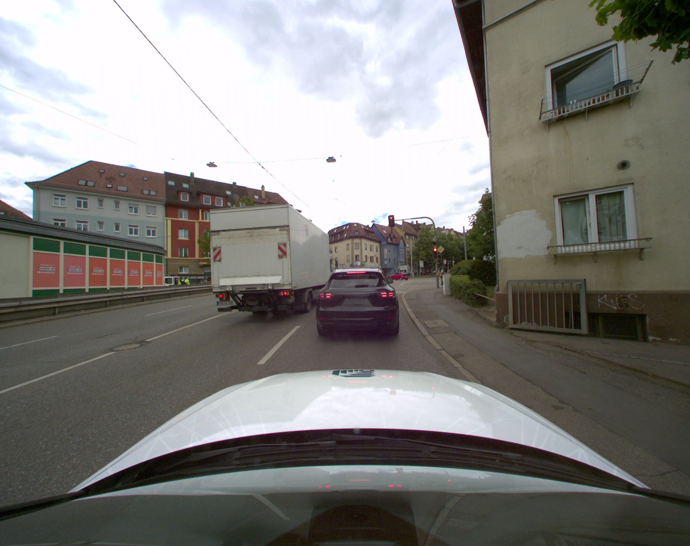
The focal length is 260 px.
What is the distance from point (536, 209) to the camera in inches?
234

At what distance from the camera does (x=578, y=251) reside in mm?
5412

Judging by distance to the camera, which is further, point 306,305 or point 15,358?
point 306,305

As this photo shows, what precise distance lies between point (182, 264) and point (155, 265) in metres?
30.0

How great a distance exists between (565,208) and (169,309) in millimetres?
14605

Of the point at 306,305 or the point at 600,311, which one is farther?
the point at 306,305

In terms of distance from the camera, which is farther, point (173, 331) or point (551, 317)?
point (173, 331)

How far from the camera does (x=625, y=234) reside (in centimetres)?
516

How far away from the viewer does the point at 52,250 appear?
460 inches

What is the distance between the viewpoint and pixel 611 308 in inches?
202

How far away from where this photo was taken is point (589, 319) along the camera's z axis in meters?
5.59

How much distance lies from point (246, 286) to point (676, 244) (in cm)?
949

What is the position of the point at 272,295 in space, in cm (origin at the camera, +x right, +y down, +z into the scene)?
(-242, 74, 815)

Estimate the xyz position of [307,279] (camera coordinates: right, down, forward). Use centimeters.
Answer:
(-151, 28, 915)

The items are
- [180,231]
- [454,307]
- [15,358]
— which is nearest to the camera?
[15,358]

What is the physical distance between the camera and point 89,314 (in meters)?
10.9

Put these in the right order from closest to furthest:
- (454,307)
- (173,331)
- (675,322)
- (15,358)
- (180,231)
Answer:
(675,322) → (15,358) → (173,331) → (454,307) → (180,231)

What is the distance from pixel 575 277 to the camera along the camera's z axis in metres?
5.55

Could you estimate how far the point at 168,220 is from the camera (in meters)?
43.2

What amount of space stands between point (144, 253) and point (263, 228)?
14552 mm

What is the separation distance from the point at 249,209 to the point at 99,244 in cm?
1233

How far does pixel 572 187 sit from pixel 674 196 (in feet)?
4.89

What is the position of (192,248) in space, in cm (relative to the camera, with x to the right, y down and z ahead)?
(-2755, -401, 4507)
